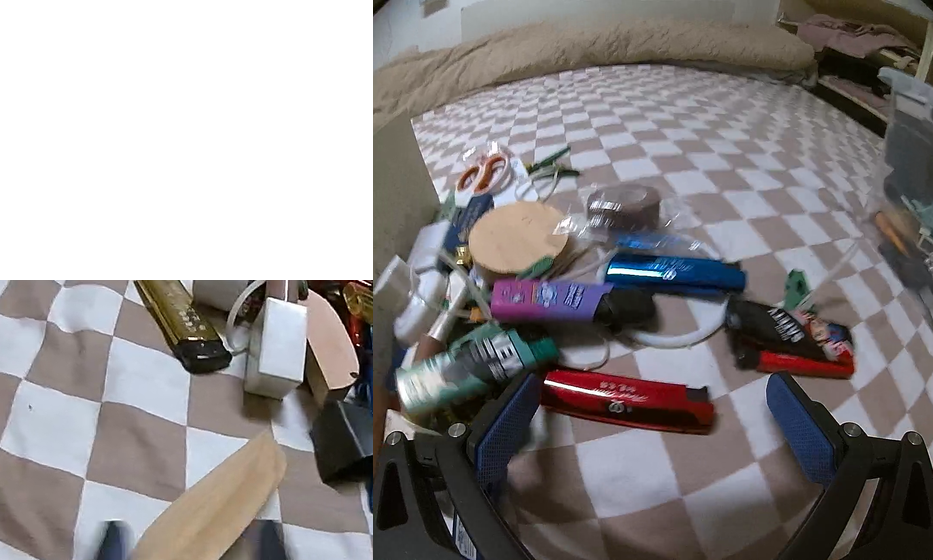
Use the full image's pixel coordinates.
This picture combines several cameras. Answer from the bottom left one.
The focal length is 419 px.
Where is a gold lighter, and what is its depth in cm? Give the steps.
Pixel: (186, 319)
Endpoints: (161, 332), (195, 309)
Size in the image = sqrt((195 - 161)^2 + (332 - 309)^2) = 41 px
Physical size ≈ 2.2 cm
Distance = focal length * physical size / size in the image = 419 * 2.2 / 41 = 22.5 cm
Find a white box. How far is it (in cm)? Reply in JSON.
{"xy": [276, 348], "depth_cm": 17.9}
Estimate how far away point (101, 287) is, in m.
0.227
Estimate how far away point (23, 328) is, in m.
0.203
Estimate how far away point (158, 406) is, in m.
0.185
